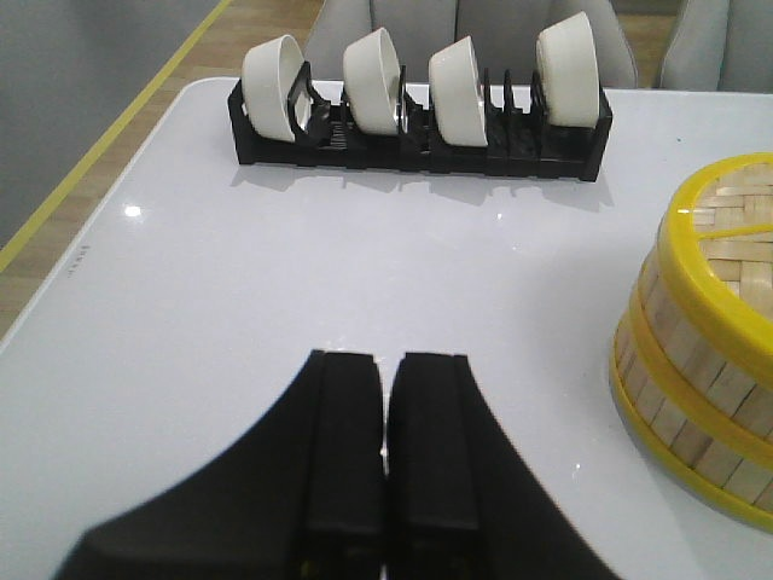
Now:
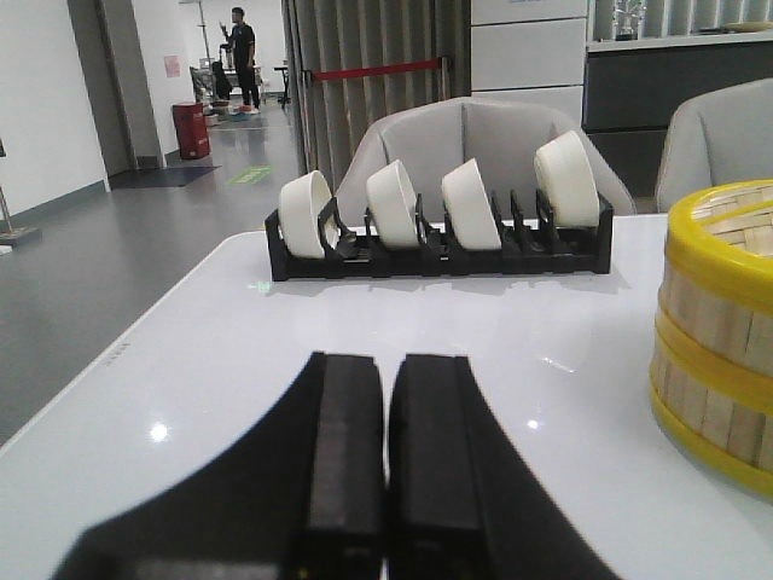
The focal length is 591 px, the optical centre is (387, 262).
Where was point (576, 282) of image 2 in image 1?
[560, 191]
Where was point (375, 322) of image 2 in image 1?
[347, 234]
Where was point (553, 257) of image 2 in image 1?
[540, 161]
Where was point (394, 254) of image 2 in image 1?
[371, 143]
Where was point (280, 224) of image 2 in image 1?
[245, 101]
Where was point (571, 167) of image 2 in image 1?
[575, 64]
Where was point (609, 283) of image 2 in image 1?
[593, 195]
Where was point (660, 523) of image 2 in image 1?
[595, 514]
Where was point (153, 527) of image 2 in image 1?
on the gripper
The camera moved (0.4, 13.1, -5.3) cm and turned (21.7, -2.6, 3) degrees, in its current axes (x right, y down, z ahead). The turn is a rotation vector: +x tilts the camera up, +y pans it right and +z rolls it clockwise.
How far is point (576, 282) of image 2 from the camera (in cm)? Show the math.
Same point in image 1: (560, 191)
Lens distortion: small
With the camera's turn undone = (560, 191) rotated by (-21.7, 2.6, -3) degrees = (596, 409)
Disparity in y = 409 - 282 = 127 px
Pixels from centre = 409 - 262 = 147 px
Depth = (focal length * move down - pixels from centre * move ahead) / disparity = (591 * 13.1 - 147 * (-5.3)) / 127 = (7742.1 - (-779.1)) / 127 = 8521.2 / 127 = 67.1 cm
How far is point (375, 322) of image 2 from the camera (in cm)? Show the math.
Same point in image 1: (347, 234)
Lens distortion: small
With the camera's turn undone = (347, 234) rotated by (-21.7, 2.6, -3) degrees = (377, 467)
Disparity in y = 467 - 322 = 145 px
Pixels from centre = 467 - 262 = 205 px
Depth = (focal length * move down - pixels from centre * move ahead) / disparity = (591 * 13.1 - 205 * (-5.3)) / 145 = (7742.1 - (-1086.5)) / 145 = 8828.6 / 145 = 60.9 cm
